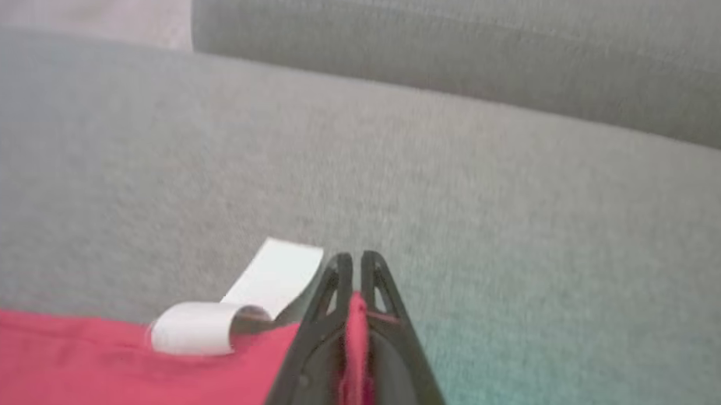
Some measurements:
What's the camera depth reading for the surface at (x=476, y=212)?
Depth: 6.2 in.
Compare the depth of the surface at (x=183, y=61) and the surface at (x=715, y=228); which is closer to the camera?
the surface at (x=715, y=228)
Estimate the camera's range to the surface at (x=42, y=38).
Roughly 9.2 in from the viewpoint.
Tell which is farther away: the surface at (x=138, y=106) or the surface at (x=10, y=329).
The farther one is the surface at (x=138, y=106).
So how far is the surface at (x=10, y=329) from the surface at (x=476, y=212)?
~6.7 in
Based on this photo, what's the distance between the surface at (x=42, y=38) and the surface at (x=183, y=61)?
Just about 3.9 in.
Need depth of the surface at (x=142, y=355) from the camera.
Depth: 4.3 in.
